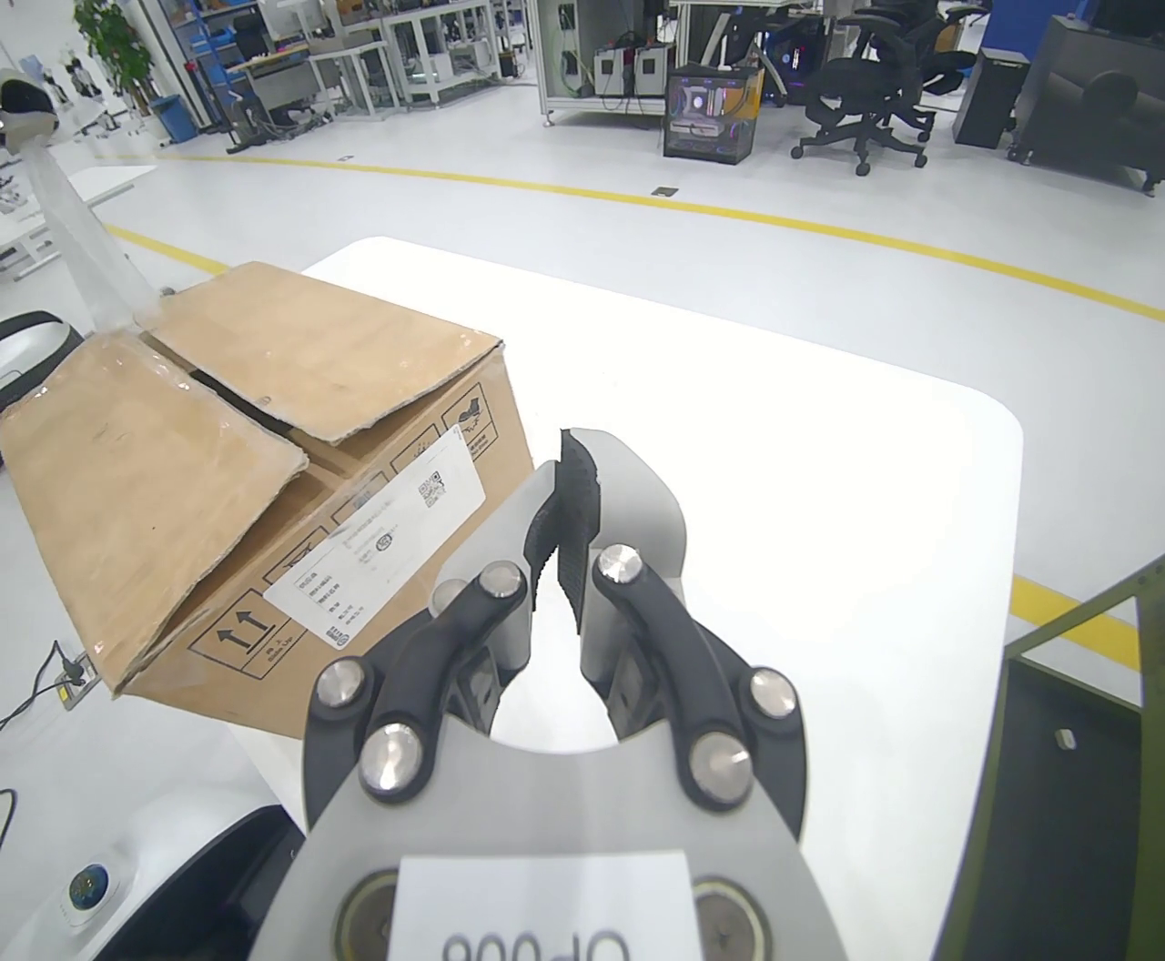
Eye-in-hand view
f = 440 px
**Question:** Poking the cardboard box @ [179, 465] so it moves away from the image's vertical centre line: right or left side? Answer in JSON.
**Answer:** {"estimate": "right"}

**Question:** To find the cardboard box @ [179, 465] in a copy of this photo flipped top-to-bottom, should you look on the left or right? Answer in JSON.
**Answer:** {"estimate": "left"}

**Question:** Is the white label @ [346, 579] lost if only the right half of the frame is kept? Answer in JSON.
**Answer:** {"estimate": "yes"}

